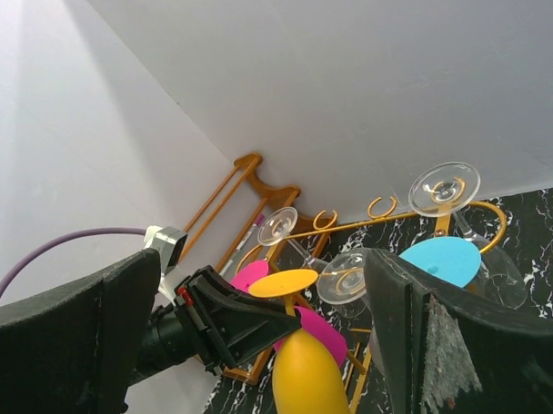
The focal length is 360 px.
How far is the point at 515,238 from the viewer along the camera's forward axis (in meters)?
0.642

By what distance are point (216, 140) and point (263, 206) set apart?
9.20 inches

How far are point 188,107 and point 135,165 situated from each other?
0.748ft

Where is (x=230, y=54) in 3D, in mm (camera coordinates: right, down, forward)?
(-103, -344, 814)

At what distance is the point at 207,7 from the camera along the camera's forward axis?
759 mm

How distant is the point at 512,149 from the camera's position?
680 millimetres

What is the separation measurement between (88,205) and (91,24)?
0.439m

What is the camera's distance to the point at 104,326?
9.8 centimetres

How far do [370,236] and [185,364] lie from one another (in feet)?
1.807

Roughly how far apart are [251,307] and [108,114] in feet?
2.225

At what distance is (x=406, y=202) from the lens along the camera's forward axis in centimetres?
88.4

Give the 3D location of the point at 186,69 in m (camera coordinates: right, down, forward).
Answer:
(-0.221, -0.340, 0.891)

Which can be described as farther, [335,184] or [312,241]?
[312,241]

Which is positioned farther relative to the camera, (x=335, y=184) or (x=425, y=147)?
(x=335, y=184)

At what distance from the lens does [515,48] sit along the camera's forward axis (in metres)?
0.573

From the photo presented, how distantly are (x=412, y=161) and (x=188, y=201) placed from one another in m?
0.557

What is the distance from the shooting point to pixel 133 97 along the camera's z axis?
89.0cm

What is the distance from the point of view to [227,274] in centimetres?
89.7

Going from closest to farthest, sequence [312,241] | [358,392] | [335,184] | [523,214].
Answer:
[358,392] → [523,214] → [335,184] → [312,241]

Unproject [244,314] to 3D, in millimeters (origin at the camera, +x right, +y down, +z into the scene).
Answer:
(-33, 110, 363)

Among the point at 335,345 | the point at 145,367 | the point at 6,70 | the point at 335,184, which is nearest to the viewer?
the point at 145,367

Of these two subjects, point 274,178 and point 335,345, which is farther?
point 274,178

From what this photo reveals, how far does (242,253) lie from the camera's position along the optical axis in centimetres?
93.9
